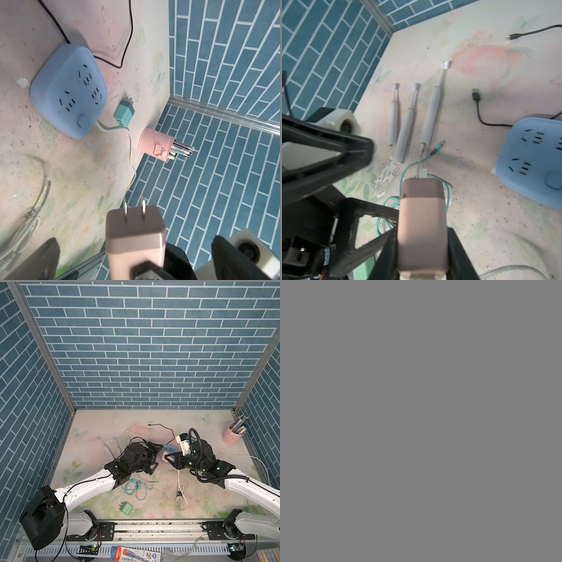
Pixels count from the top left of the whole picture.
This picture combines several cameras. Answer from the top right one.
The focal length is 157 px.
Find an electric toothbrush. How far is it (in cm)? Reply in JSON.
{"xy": [430, 116], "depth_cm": 35.9}
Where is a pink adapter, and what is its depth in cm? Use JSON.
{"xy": [422, 206], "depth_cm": 8.1}
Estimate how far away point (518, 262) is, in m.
0.196
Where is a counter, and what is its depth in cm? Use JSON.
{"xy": [508, 230], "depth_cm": 21.4}
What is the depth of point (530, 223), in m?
0.203
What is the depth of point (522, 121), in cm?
22.2
